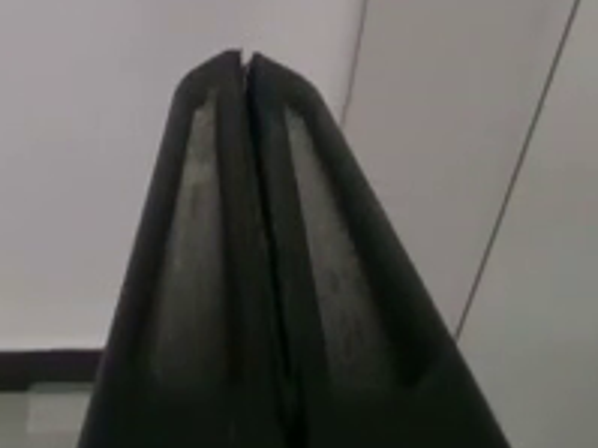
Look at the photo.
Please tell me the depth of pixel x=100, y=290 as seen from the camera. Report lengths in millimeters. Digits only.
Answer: 801
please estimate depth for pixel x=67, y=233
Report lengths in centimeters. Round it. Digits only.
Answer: 75
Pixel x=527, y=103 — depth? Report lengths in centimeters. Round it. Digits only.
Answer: 40
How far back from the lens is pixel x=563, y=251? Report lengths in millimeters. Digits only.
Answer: 469
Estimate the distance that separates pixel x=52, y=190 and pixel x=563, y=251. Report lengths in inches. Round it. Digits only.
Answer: 15
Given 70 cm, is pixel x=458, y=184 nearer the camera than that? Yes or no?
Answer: yes
